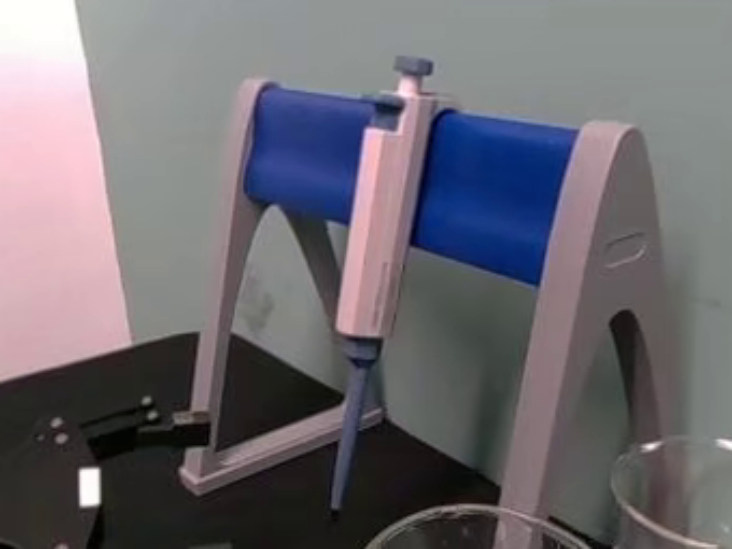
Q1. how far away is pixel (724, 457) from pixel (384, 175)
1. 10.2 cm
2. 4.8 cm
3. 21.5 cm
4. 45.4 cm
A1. 3

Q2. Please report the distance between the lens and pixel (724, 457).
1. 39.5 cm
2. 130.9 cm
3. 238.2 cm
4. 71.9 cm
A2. 1

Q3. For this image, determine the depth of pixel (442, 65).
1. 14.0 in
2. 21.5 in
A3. 2

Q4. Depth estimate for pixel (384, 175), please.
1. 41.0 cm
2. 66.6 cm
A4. 1

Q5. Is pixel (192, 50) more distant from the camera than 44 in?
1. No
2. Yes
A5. 1

